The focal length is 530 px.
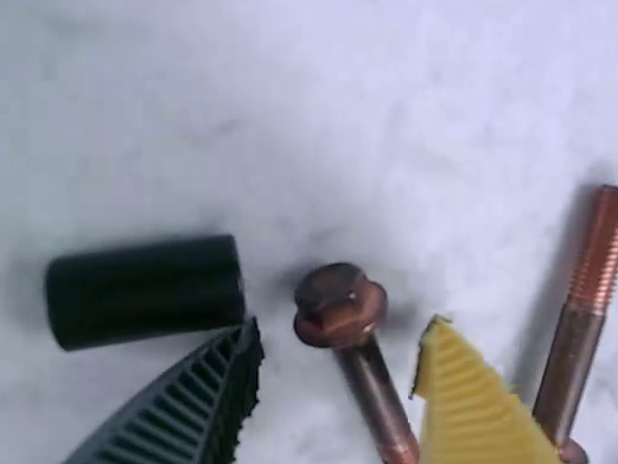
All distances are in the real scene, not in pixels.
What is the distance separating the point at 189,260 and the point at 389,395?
0.06 m

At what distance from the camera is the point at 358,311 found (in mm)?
109

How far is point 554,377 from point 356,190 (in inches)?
2.80

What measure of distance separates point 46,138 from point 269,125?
0.140 ft

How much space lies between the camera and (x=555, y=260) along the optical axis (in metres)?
0.13

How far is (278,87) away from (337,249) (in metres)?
0.04

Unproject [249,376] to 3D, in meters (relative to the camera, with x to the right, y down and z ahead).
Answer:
(-0.012, 0.030, 0.111)

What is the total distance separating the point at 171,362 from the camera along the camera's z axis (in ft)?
0.39

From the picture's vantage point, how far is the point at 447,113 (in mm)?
118

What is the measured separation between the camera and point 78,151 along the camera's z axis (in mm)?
103

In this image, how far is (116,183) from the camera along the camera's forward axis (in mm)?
106

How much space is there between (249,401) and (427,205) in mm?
59

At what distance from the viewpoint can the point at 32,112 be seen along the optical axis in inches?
3.93

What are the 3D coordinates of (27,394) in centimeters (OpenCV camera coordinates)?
(-6.0, 3.5, 11.2)

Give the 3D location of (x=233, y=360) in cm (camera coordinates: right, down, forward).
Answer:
(-1.5, 2.6, 10.6)

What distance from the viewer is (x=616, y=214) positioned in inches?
4.99

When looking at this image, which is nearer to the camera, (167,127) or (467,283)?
(167,127)

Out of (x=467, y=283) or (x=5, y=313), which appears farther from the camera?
(x=467, y=283)

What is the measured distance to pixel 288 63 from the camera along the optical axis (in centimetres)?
10.8

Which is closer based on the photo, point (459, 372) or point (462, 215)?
point (459, 372)
